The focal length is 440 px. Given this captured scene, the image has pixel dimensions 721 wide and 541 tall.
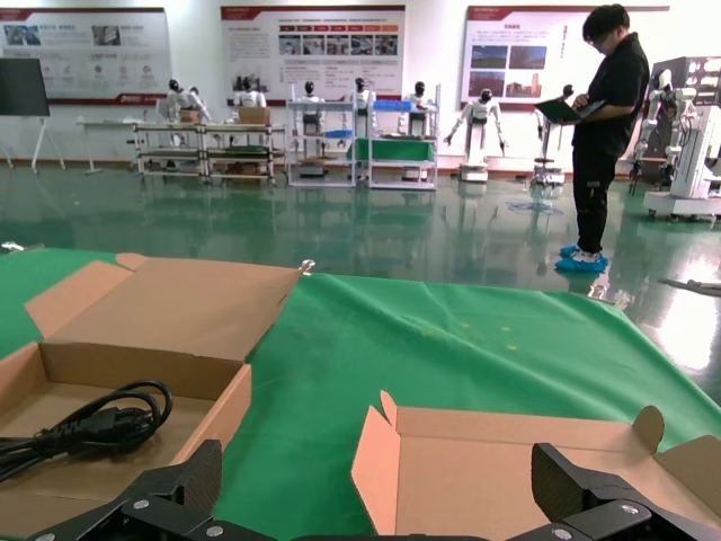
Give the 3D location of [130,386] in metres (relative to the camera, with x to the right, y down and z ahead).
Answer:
(-0.215, 0.104, 0.405)

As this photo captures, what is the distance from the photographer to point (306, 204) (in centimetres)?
423.5

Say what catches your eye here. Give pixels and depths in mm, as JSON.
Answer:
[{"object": "person", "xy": [603, 135], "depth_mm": 2302}]

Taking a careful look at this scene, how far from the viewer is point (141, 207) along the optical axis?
13.156ft

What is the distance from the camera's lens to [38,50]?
5.378m

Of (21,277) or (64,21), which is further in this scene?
(64,21)

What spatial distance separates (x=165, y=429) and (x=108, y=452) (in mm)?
50

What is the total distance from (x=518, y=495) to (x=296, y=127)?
5054 mm

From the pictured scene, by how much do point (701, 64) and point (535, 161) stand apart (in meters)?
1.736

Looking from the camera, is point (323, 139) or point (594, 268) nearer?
point (594, 268)

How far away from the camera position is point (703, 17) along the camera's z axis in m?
4.387

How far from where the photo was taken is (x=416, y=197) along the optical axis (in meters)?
4.547

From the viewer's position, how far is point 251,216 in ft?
12.405

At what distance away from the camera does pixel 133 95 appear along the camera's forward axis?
17.975ft

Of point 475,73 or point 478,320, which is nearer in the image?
point 478,320

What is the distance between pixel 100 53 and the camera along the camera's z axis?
535.6cm

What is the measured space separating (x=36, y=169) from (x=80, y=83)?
4.038ft

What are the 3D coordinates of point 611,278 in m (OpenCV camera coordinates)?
(1.533, 0.037, 2.707)
